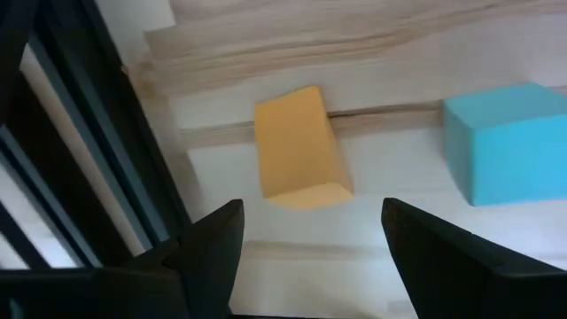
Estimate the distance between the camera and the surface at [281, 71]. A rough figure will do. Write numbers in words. twelve centimetres
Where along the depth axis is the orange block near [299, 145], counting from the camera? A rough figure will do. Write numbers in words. eleven centimetres
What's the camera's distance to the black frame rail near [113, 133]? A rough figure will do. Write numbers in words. thirteen centimetres
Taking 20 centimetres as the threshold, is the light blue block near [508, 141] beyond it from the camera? no
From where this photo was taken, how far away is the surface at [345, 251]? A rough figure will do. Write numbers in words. sixteen centimetres
